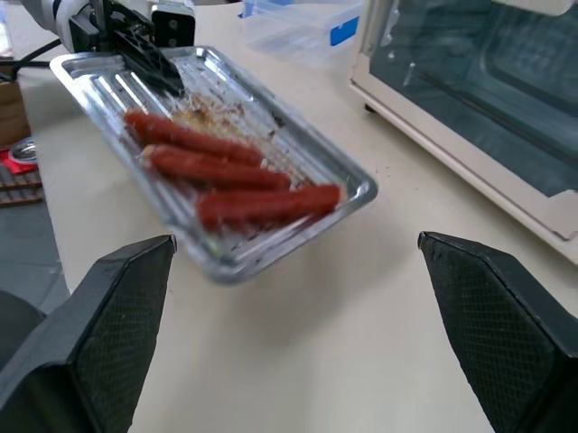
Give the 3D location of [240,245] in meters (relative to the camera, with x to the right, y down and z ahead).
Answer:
(-0.025, 0.017, 0.202)

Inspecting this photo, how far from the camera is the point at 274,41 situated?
0.51m

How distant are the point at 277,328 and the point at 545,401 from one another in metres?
0.16

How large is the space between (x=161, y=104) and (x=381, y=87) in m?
0.22

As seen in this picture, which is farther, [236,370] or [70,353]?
[236,370]

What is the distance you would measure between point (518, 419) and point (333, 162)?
210 millimetres

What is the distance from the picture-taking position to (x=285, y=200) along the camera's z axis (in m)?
0.21

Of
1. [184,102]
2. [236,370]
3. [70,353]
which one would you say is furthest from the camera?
[184,102]

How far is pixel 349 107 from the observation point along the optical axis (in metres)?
0.44

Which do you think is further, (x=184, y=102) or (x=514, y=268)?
(x=184, y=102)

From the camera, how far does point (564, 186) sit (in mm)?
248

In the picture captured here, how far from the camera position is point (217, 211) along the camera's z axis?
0.20 meters

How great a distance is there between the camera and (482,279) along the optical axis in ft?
0.24

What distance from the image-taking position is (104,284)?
6.7 centimetres

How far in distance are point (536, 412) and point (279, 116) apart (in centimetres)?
26.0

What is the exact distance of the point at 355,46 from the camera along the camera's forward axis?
0.36m

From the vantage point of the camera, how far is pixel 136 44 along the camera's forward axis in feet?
0.92

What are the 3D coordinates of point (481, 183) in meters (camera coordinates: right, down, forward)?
(0.163, -0.027, 0.292)

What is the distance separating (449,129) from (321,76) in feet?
0.78

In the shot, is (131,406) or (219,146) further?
(219,146)

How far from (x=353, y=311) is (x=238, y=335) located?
7.2 centimetres

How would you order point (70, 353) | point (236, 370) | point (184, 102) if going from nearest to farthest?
point (70, 353) → point (236, 370) → point (184, 102)

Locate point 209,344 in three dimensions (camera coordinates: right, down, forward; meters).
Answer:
(-0.042, 0.072, 0.200)
